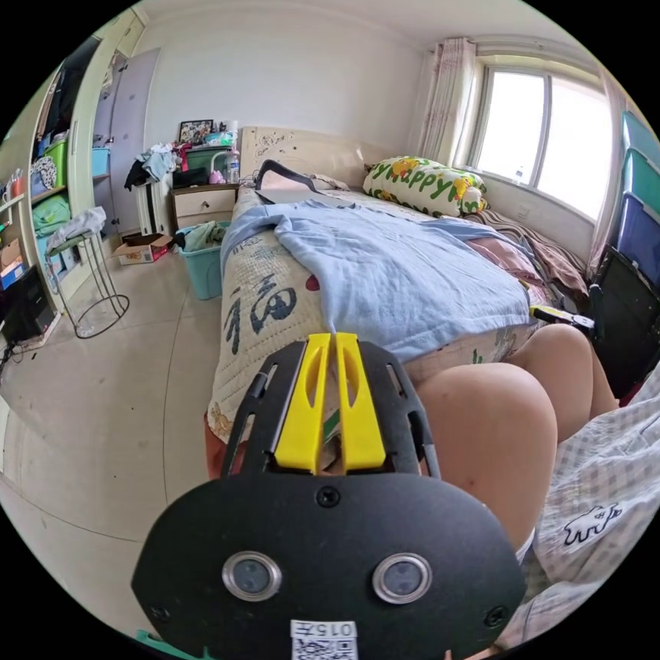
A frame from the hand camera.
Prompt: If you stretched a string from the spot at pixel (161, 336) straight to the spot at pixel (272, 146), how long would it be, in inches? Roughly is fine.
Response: About 79 inches apart.

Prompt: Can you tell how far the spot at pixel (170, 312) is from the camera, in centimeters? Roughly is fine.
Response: Estimated at 89 centimeters.

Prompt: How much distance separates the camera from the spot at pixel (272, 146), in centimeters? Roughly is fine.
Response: I'd estimate 159 centimeters.

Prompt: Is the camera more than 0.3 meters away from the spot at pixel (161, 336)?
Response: Yes.

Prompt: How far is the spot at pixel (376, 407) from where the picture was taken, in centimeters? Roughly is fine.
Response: Its depth is about 8 centimeters.

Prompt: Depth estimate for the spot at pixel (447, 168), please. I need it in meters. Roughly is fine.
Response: 1.28 meters, roughly.

